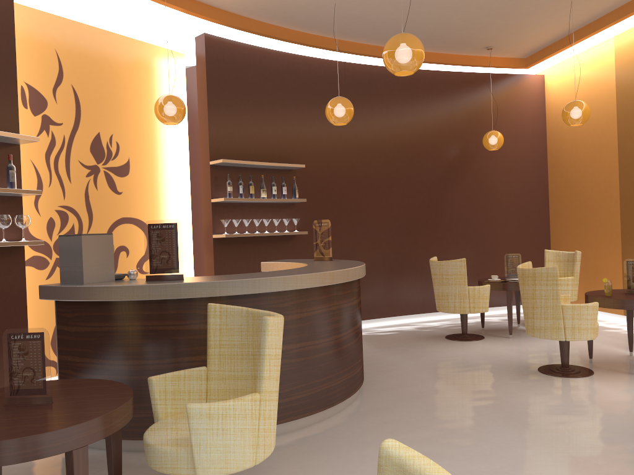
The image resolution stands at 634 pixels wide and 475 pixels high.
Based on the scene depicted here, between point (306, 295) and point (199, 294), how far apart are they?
0.78 metres

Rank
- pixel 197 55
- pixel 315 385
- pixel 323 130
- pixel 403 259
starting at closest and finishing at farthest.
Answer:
pixel 315 385
pixel 197 55
pixel 323 130
pixel 403 259

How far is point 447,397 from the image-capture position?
448 cm

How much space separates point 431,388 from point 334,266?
1366 mm

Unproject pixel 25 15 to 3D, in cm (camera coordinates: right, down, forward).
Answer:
(-295, -224, 555)

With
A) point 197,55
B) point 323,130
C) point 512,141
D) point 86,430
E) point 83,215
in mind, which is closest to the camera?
point 86,430

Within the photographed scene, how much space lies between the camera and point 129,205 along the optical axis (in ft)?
21.2

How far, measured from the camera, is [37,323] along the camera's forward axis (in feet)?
18.3

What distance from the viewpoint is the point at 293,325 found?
12.5ft

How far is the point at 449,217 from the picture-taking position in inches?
333

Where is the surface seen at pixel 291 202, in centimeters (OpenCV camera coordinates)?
(-33, -46, 720)

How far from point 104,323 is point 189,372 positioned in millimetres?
959

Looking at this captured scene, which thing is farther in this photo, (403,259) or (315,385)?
(403,259)

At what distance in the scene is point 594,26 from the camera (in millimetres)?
7143

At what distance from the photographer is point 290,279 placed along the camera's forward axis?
3.75 metres

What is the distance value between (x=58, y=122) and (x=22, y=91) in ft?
1.47

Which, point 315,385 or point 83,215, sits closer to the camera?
point 315,385

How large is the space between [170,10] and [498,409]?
5152mm

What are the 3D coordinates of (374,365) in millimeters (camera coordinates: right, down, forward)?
(595, 1315, 5646)

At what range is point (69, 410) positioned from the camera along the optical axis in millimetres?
2299

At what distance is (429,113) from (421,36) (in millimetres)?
1258

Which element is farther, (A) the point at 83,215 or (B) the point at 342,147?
(B) the point at 342,147

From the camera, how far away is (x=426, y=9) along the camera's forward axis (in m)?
6.56
